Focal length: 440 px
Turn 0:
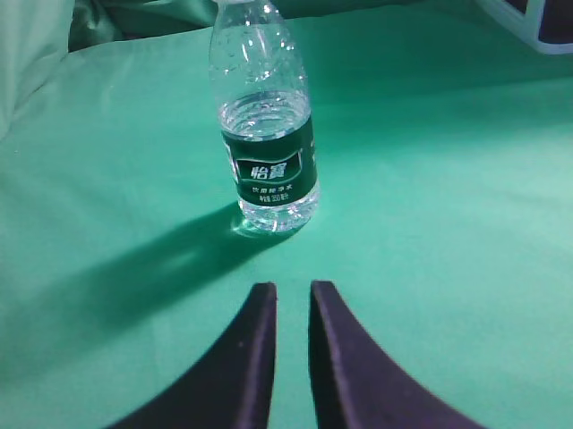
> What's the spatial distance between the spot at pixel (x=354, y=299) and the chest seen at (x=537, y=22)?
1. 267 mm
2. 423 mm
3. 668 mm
2
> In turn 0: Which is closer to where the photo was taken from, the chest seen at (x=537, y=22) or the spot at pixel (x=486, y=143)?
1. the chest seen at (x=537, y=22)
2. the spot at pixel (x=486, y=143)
2
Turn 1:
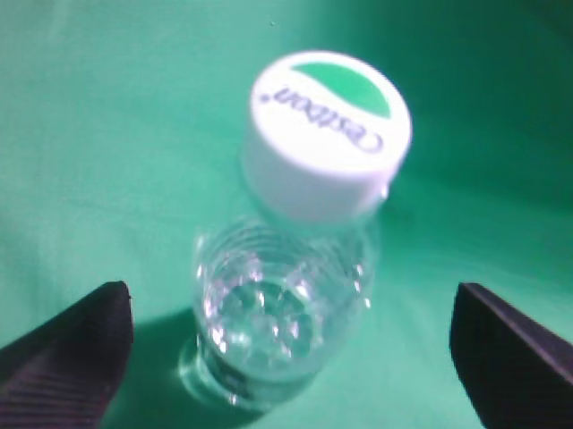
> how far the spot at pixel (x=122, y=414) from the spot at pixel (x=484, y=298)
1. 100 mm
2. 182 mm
2
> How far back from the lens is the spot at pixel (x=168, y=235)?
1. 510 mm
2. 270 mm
2
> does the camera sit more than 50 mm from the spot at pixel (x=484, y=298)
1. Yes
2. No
1
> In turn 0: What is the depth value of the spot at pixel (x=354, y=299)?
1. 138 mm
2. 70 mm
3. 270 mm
3
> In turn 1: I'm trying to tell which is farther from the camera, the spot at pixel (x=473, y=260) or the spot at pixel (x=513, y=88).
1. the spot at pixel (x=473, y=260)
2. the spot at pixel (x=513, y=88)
2
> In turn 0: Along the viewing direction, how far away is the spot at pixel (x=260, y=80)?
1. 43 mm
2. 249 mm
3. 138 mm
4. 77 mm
2
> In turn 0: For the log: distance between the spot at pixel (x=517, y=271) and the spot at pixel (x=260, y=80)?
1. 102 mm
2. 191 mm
2
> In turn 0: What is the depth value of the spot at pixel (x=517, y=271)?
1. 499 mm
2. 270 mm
2
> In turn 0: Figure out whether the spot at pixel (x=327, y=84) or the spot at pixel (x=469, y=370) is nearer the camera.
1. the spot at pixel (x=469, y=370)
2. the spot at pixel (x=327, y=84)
1
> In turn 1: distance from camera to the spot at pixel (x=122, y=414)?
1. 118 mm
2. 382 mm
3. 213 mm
3
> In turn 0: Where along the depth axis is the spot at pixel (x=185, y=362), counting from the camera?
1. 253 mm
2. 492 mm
1
